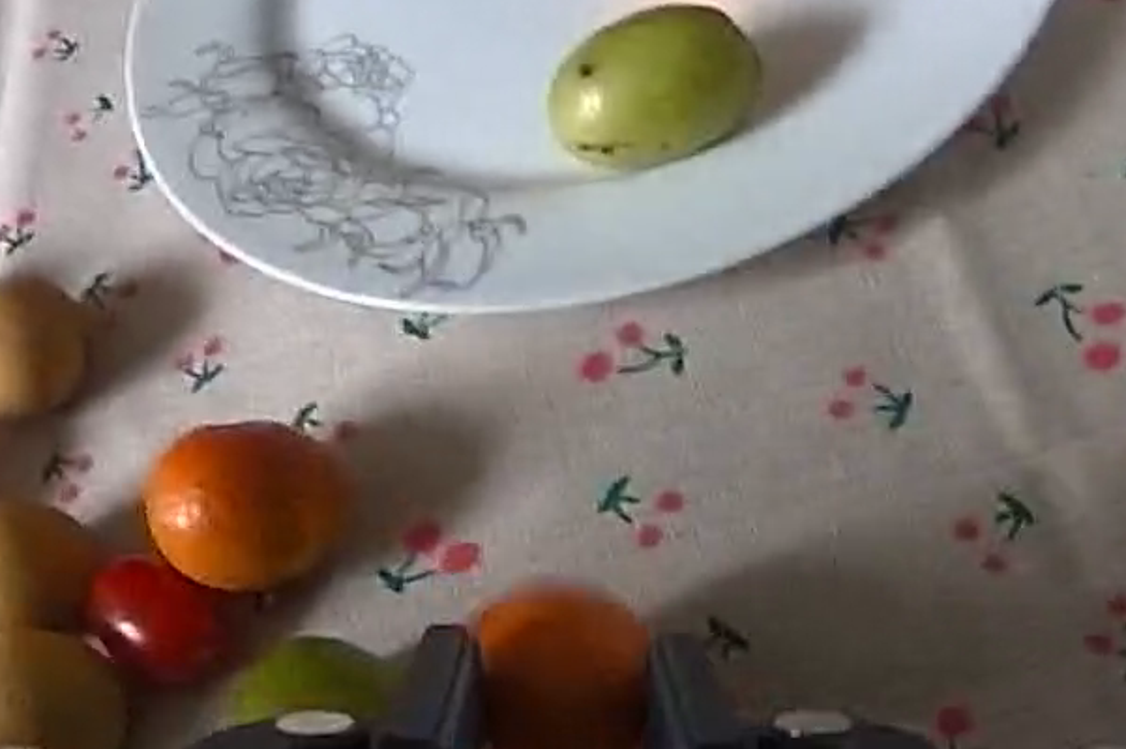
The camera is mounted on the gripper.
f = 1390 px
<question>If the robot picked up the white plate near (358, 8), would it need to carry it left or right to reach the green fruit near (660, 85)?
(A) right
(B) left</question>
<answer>(A)</answer>
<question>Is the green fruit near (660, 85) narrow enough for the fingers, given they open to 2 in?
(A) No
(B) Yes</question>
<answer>(B)</answer>
